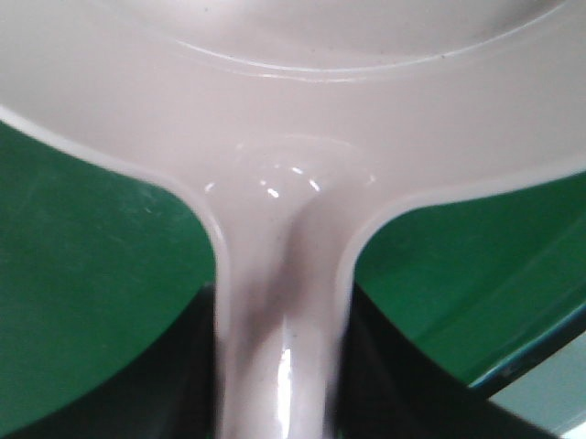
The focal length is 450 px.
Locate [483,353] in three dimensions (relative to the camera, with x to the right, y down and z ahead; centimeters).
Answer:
(9.7, 7.3, 21.5)

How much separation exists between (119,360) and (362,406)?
0.737 feet

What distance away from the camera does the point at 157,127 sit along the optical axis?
0.125 m

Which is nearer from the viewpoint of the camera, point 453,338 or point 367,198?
point 367,198

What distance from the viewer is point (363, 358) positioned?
83mm

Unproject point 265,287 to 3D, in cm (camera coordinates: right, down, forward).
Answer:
(-0.4, 2.2, 11.1)

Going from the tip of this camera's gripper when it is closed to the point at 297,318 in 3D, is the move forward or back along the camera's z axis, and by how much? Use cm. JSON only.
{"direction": "back", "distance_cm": 2.6}

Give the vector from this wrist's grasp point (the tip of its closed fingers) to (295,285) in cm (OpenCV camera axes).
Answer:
(0.4, -0.8, -0.8)

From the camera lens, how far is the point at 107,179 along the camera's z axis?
183mm

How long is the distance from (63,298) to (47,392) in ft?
0.293

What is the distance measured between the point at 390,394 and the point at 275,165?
0.068 metres

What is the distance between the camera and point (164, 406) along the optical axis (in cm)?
6.5

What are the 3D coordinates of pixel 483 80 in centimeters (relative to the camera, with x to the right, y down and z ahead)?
(5.2, -3.0, 11.6)

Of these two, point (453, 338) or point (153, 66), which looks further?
point (453, 338)

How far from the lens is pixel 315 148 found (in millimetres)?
126

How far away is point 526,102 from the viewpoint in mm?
113

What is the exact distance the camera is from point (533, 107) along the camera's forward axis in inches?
4.44

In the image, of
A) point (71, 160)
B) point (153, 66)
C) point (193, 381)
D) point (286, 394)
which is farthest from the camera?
point (71, 160)

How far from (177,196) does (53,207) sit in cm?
7.6

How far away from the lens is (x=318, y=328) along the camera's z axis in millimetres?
91

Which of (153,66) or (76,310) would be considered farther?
(76,310)

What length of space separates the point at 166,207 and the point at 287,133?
75mm

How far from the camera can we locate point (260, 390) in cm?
7.0

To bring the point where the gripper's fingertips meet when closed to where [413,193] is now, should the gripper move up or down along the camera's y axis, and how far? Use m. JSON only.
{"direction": "up", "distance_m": 0.032}

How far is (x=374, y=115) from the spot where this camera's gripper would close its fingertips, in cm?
6.0

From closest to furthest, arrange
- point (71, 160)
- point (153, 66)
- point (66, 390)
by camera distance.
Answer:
point (153, 66) → point (71, 160) → point (66, 390)

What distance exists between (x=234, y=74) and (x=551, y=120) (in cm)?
8.9
